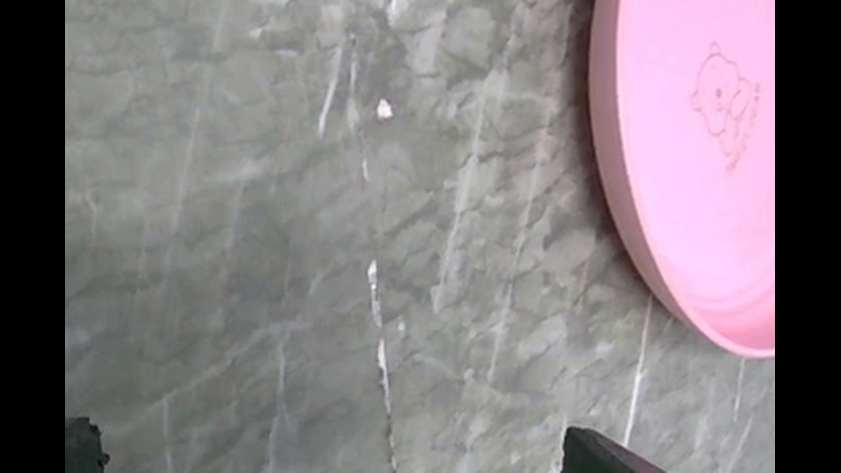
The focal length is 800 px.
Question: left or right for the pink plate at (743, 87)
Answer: That's right.

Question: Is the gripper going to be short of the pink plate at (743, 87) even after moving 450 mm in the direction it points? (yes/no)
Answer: no

